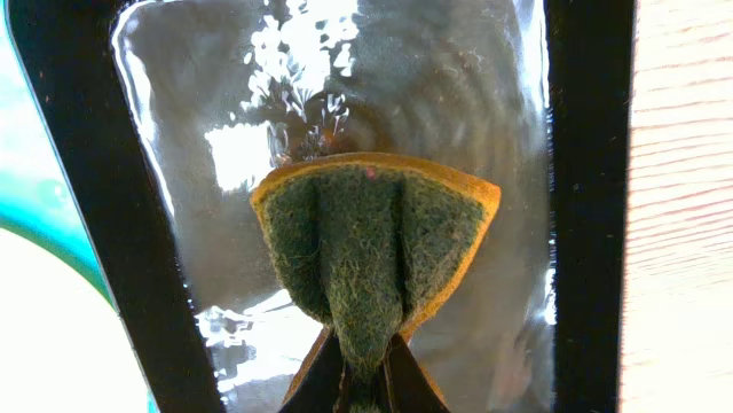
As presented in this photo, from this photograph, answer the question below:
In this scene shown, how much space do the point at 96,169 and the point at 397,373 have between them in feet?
0.39

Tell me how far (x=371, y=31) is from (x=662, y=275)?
20.5 centimetres

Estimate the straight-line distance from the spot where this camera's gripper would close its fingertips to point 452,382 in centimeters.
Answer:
12.9

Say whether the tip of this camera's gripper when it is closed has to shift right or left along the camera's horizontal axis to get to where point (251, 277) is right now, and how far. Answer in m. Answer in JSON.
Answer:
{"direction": "left", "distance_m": 0.050}

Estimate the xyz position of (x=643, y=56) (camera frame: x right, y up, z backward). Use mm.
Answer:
(131, 69, -172)

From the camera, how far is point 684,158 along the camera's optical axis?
18.9cm

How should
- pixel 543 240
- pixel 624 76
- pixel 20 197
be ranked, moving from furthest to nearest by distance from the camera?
pixel 543 240
pixel 20 197
pixel 624 76

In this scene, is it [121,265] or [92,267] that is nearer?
[121,265]

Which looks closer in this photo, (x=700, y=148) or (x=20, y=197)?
(x=20, y=197)

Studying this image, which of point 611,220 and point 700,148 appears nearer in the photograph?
point 611,220

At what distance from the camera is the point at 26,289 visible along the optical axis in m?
0.16

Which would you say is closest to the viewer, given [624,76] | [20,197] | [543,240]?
[624,76]

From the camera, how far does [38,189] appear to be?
14.8 cm

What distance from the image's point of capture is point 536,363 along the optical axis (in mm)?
199

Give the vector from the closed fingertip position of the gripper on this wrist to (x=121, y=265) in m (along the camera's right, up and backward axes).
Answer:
(-0.084, 0.014, -0.034)

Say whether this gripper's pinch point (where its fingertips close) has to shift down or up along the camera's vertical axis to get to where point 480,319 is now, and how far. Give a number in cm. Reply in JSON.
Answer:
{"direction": "down", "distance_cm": 2.4}

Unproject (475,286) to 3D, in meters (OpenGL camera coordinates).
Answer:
(0.056, -0.040, -0.185)

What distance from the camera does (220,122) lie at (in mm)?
149

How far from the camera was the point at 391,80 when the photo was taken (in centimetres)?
15.5

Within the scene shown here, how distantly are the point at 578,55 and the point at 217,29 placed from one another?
5.49 inches

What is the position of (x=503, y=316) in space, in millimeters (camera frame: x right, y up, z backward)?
(72, -57, -191)

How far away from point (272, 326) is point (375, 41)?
0.13 m

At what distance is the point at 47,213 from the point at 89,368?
0.07 metres

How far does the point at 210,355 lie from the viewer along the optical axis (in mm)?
173

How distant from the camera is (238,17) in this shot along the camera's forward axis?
5.54 inches

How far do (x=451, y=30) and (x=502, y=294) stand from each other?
127mm

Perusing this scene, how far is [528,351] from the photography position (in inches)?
7.77
